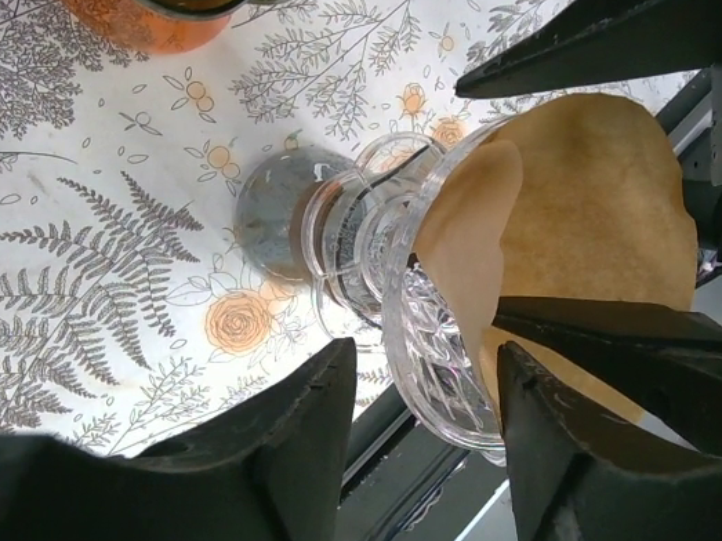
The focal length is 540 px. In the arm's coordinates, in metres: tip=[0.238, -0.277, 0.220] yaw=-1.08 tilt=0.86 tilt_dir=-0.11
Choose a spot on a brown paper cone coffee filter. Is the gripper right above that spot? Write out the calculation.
Brown paper cone coffee filter: at (581, 206)
Spot straight below the gripper: (235, 254)
Error right in the picture ≈ 0.060 m
Error up in the picture ≈ 0.038 m
Picture right, in the arm's axes = (cos(yaw), sin(yaw)) = (cos(-1.08), sin(-1.08)) = (0.471, -0.882)
Picture up, in the arm's axes = (-sin(yaw), cos(yaw)) = (0.882, 0.471)
Move = error right · picture right + error up · picture up = 0.060 · (0.471, -0.882) + 0.038 · (0.882, 0.471) = (0.062, -0.035) m
Target = tip + move = (0.238, -0.277) + (0.062, -0.035) = (0.300, -0.312) m
Distance to move = √(0.062² + (-0.035)²) = 0.071 m
Lined up (within 0.02 m)? 0.071 ≥ 0.02, so no
